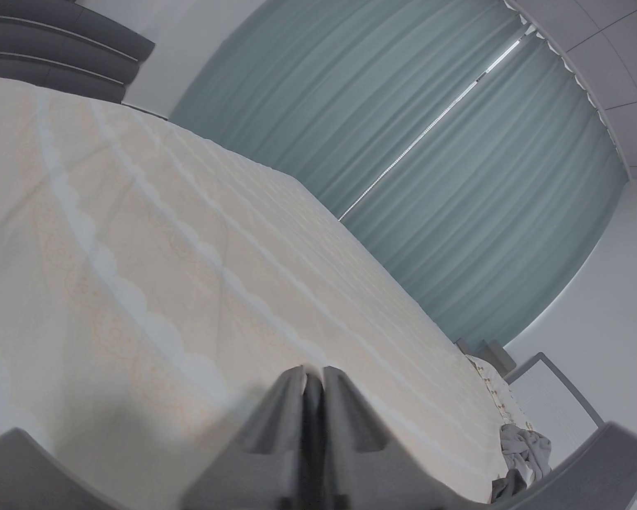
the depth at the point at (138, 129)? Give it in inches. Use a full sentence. The camera sees the point at (138, 129) at a depth of 8.1 inches.
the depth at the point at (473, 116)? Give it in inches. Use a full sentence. The camera sees the point at (473, 116) at a depth of 41.8 inches.
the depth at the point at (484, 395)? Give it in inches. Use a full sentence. The camera sees the point at (484, 395) at a depth of 26.7 inches.
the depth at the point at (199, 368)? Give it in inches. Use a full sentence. The camera sees the point at (199, 368) at a depth of 3.5 inches.
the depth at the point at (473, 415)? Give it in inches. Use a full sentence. The camera sees the point at (473, 415) at a depth of 14.8 inches.
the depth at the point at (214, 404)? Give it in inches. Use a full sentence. The camera sees the point at (214, 404) at a depth of 3.1 inches.
